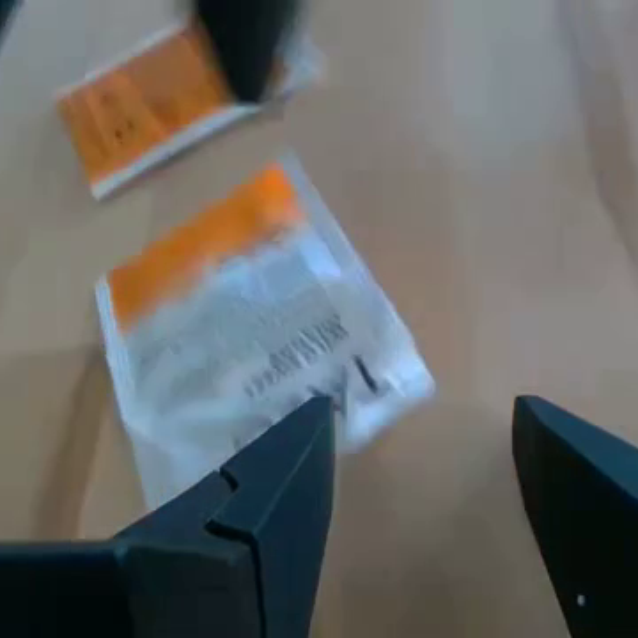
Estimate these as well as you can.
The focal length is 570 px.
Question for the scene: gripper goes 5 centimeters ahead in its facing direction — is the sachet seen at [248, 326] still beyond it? no
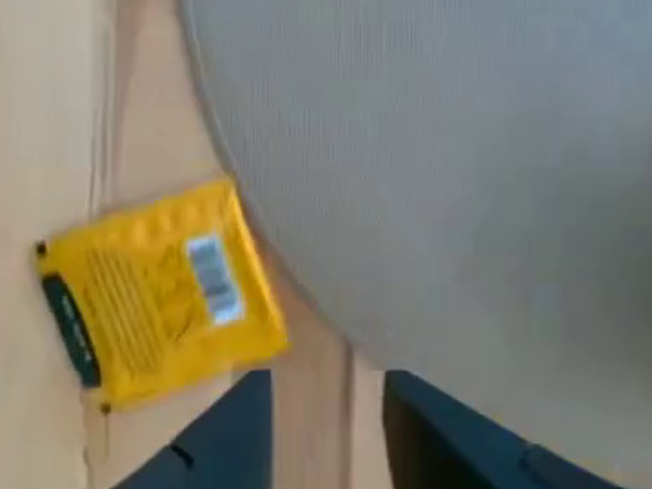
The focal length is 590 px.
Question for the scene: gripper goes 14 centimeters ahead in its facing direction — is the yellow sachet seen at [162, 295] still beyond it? no
